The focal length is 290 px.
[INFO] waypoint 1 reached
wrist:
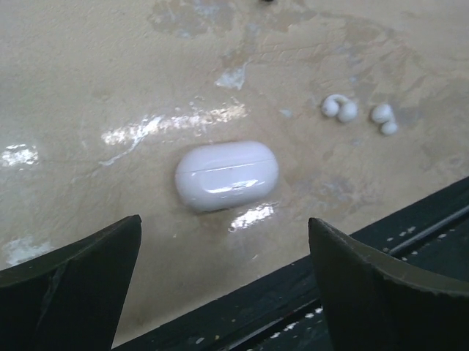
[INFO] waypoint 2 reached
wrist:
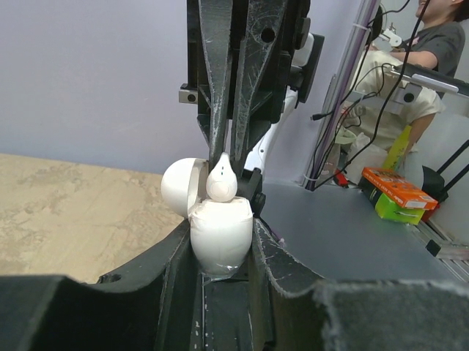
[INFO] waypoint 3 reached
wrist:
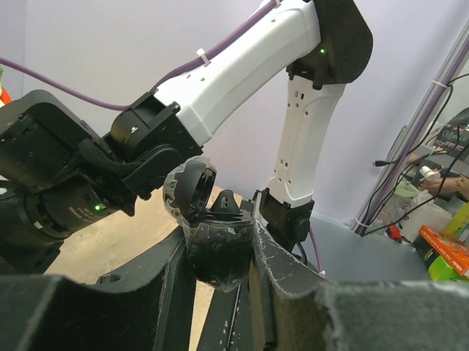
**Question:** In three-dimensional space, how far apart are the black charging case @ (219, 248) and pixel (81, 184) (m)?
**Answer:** approx 0.182 m

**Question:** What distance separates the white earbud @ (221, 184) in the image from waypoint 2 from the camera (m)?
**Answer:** Depth: 0.135 m.

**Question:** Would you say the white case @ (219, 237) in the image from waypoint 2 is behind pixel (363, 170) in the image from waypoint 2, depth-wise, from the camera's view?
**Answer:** no

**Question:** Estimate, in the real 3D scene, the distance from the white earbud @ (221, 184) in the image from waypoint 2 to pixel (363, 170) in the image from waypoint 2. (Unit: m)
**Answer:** Estimated: 0.798 m.

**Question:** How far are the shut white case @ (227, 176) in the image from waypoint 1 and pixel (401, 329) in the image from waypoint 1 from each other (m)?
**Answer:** Looks like 0.119 m.

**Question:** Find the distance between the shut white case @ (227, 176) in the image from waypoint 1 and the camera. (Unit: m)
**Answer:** I'd estimate 0.169 m.

